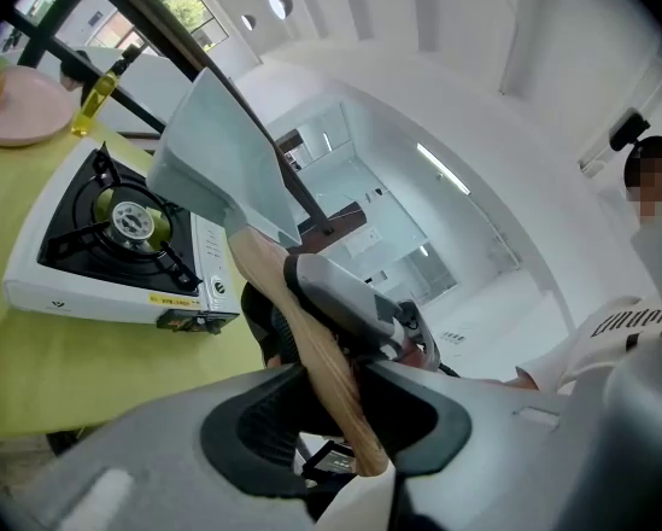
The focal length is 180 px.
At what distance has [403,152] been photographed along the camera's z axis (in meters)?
2.974

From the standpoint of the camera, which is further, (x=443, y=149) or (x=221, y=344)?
(x=443, y=149)

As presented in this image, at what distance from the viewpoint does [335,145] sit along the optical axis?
3.709 meters

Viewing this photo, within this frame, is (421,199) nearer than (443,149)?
No

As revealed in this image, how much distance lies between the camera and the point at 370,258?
3.312m

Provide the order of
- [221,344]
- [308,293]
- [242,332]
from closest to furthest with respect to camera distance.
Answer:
[308,293] < [221,344] < [242,332]

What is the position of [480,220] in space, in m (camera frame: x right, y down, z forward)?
(2.505, -0.794, 2.541)

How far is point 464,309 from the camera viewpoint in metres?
2.112

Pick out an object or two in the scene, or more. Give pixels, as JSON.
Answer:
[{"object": "burner", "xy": [128, 220]}, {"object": "wooden handle", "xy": [303, 320]}]

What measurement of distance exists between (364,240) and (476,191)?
2287 millimetres

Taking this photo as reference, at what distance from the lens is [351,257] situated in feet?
11.228

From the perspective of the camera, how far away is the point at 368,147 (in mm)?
3697

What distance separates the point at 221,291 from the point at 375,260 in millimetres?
3164

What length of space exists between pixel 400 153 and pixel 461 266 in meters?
2.317

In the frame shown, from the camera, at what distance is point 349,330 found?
10.5 cm

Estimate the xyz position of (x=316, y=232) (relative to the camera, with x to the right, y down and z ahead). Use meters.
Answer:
(-0.109, -0.252, 1.363)

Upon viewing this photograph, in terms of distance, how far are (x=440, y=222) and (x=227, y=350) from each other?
3572 mm

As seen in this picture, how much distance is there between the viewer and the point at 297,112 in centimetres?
254.0
